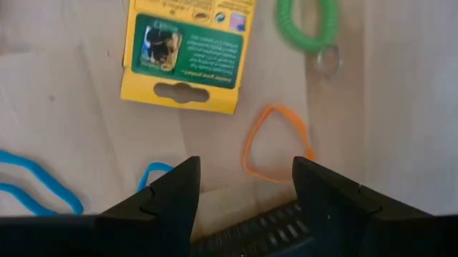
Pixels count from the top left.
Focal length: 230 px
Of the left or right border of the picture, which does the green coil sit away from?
Left.
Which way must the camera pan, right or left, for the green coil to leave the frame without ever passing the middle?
Left.
